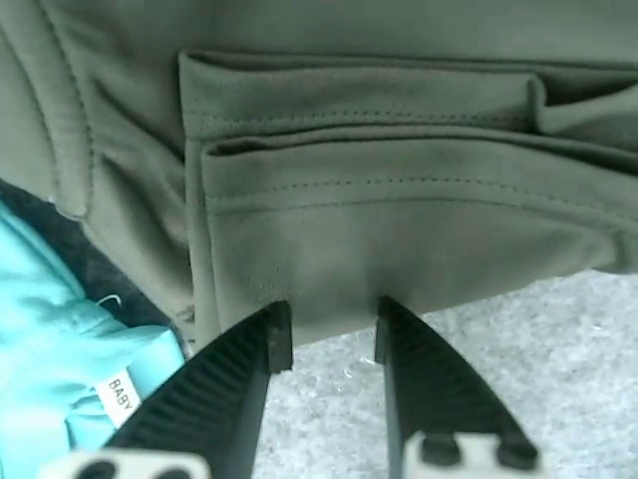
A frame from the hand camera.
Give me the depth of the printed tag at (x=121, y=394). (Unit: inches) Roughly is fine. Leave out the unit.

6

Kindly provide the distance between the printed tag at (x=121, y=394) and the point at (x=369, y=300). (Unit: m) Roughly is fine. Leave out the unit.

0.08

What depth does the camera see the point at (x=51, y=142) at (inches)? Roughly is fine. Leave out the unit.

4

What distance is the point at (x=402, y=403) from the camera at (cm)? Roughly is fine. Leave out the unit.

9

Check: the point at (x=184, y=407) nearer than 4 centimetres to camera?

no

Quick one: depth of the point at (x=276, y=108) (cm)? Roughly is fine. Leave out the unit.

11

